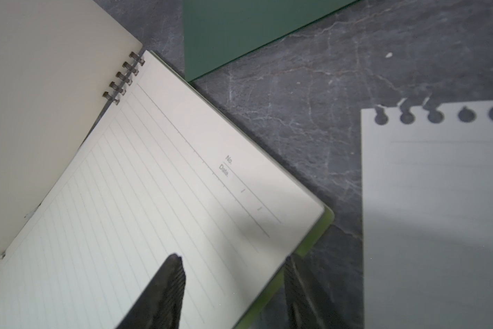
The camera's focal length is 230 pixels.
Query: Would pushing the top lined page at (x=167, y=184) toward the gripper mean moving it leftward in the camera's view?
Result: no
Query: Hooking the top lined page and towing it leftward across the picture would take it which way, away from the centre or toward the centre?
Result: away from the centre
